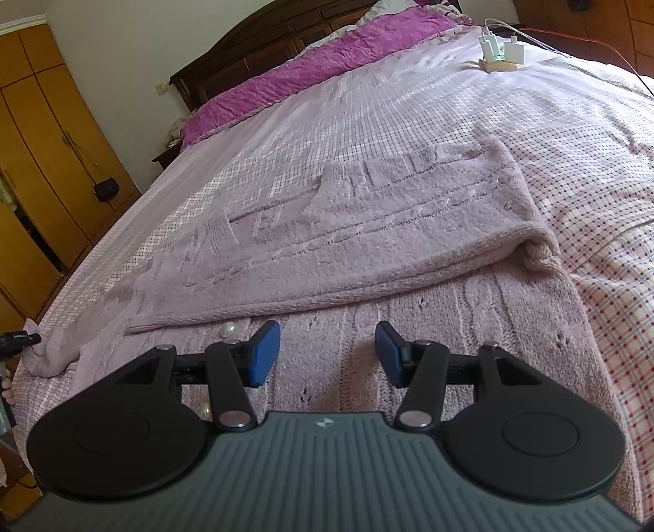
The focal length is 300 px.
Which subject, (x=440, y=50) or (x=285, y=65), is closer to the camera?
(x=440, y=50)

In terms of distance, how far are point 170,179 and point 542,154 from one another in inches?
44.25

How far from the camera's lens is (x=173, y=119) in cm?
204.8

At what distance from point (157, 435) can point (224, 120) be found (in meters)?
1.63

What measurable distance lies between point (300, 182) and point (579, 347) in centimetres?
35.7

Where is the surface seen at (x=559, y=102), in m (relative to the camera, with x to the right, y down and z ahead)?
(0.324, -0.215, 0.291)

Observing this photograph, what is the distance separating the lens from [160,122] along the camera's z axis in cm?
205.1

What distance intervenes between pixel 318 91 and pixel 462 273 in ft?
3.71

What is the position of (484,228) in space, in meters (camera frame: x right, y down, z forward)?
(0.110, -0.020, 0.193)

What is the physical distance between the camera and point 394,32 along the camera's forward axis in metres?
1.27

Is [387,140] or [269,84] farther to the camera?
[269,84]

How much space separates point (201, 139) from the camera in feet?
4.72

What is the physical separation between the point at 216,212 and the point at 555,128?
18.32 inches

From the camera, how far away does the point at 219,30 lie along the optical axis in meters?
1.63

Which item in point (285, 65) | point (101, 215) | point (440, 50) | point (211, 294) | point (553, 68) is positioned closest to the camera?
point (211, 294)

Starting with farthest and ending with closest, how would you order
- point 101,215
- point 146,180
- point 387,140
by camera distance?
point 146,180 > point 101,215 > point 387,140

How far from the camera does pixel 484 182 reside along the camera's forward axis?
0.747 feet

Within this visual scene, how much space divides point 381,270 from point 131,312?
1.015 ft

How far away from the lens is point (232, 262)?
11.88 inches

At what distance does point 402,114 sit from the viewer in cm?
44.7

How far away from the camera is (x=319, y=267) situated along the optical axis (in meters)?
0.24

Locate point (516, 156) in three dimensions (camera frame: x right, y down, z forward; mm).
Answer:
(190, -101, 251)

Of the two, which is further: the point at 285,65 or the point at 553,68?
the point at 285,65
